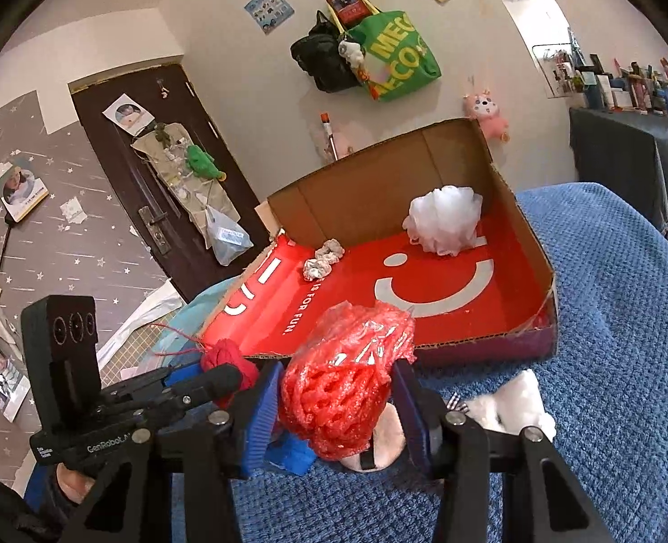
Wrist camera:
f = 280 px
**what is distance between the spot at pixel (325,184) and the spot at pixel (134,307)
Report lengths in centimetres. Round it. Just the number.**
102

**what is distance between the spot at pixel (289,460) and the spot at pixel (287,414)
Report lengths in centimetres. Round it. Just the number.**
10

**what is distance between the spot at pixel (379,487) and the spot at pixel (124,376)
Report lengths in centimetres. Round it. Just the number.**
64

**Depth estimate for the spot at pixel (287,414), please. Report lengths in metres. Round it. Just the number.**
0.10

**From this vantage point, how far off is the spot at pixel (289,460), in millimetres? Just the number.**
162

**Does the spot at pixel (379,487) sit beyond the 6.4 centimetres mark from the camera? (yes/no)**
yes

